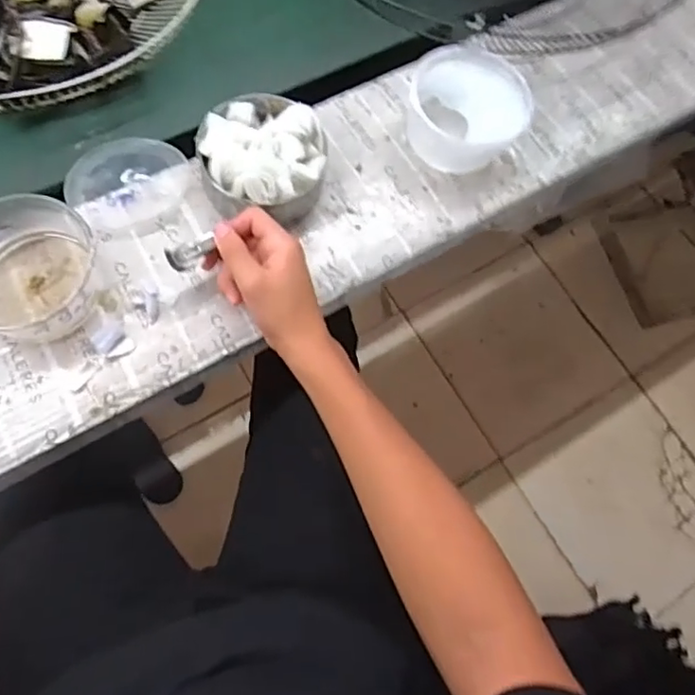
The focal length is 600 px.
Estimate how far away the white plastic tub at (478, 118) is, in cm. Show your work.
Opposite edges: (466, 46), (466, 174)
True span ≈ 12.9 cm
Span in pixels = 174 - 46 = 128 px
Distance = focal length * true span / span in pixels = 600 * 12.9 / 128 = 60.5 cm
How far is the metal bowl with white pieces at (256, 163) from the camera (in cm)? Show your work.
Opposite edges: (281, 97), (282, 226)
True span ≈ 12.2 cm
Span in pixels = sqrt((282 - 281)^2 + (226 - 97)^2) = 129 px
Distance = focal length * true span / span in pixels = 600 * 12.2 / 129 = 56.7 cm
